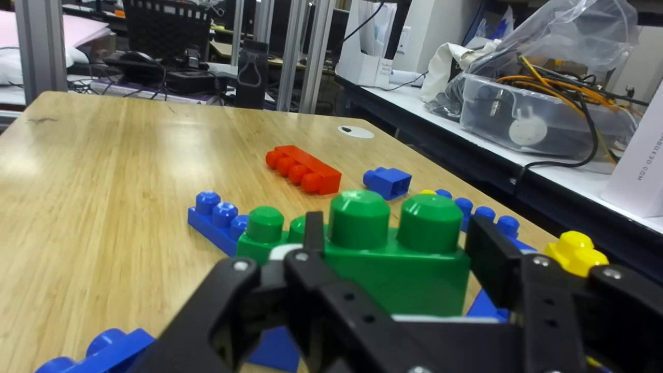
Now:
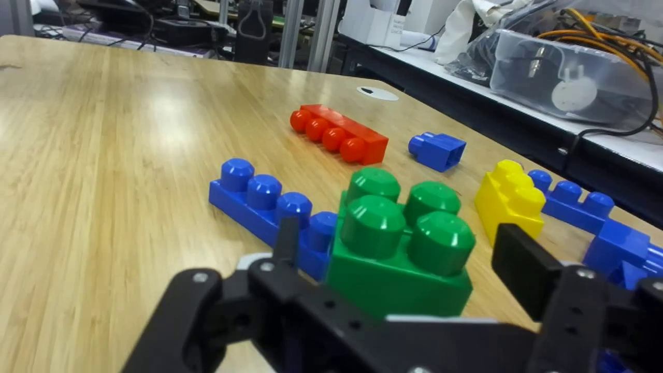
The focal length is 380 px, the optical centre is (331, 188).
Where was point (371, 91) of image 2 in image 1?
[349, 130]
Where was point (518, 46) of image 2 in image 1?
[480, 89]
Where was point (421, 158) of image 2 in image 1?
[372, 188]
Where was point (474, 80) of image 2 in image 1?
[449, 117]
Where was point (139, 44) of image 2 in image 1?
[152, 94]
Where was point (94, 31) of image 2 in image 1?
[116, 84]
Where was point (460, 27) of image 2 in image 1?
[440, 69]
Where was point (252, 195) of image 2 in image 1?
[216, 217]
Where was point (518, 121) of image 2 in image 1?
[479, 154]
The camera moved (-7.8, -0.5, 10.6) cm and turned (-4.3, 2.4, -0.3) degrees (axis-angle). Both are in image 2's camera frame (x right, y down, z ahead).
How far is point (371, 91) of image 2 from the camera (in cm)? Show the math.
Match in image 1: (349, 130)
Lens distortion: small
Without the rotation = (349, 130) rotated by (4.3, -2.4, 0.3) degrees = (334, 101)
Disparity in x = 334 - 371 = -37 px
Pixels from centre = 334 - 331 = 3 px
Depth = (focal length * move right - pixels from centre * move ahead) / disparity = (380 * (-7.8) - 3 * 10.6) / (-37) = (-2964 - 31.8) / (-37) = -2995.8 / (-37) = 81.0 cm
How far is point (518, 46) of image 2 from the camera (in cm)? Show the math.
Match in image 1: (480, 89)
Lens distortion: small
Without the rotation = (480, 89) rotated by (4.3, -2.4, 0.3) degrees = (466, 60)
Disparity in x = 466 - 518 = -52 px
Pixels from centre = 466 - 331 = 135 px
Depth = (focal length * move right - pixels from centre * move ahead) / disparity = (380 * (-7.8) - 135 * 10.6) / (-52) = (-2964 - 1431) / (-52) = -4395 / (-52) = 84.5 cm
